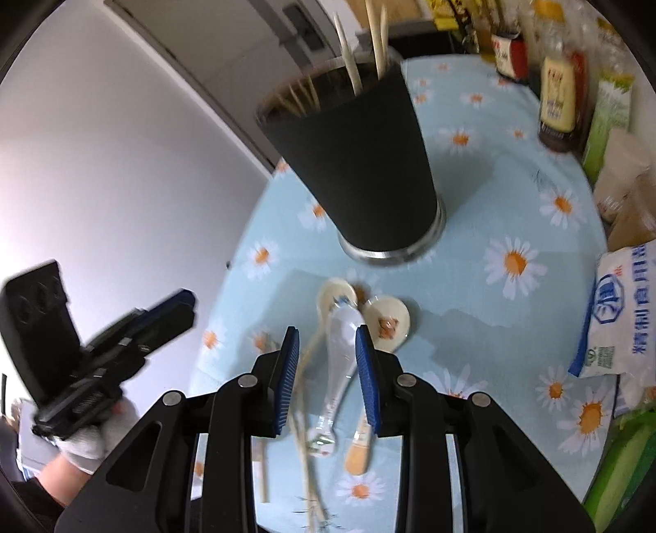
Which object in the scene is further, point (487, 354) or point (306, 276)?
point (306, 276)

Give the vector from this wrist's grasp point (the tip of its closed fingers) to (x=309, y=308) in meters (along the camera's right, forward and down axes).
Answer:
(-0.017, 0.129, 0.000)

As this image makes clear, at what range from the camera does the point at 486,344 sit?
0.538 ft

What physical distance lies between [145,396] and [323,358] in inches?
57.09

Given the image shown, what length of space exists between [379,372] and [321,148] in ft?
0.399

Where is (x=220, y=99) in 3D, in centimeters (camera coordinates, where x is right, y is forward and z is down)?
(-63.3, 116.9, -104.6)

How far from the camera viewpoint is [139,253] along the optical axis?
106.5cm

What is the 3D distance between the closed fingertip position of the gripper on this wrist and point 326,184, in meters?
0.104

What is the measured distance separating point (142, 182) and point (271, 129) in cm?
135.4

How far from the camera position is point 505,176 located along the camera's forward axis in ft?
0.695

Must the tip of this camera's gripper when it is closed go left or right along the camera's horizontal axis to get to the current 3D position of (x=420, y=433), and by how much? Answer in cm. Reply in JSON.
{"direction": "right", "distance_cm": 2.5}

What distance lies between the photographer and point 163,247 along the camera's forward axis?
3.909 ft

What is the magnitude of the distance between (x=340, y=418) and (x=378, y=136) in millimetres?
215

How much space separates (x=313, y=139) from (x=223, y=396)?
0.437 ft

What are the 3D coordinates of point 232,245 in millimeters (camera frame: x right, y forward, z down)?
(-628, 1631, -183)

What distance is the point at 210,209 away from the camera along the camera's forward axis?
1.443 meters

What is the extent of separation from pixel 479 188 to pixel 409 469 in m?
0.268

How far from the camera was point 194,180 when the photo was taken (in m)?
1.309

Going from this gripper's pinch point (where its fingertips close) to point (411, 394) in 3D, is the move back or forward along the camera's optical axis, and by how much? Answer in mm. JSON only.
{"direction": "back", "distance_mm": 58}

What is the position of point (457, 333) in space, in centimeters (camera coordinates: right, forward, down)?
(10.7, 18.0, 5.0)

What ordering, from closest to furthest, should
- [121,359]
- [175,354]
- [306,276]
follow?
[121,359]
[306,276]
[175,354]

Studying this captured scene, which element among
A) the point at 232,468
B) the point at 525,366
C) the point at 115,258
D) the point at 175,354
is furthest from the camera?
the point at 175,354

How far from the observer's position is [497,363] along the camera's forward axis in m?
0.153

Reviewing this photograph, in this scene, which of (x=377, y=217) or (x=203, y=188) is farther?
(x=203, y=188)

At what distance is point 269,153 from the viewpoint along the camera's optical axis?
157.8 centimetres

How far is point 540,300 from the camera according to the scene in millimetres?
152

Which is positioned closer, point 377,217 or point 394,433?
point 394,433
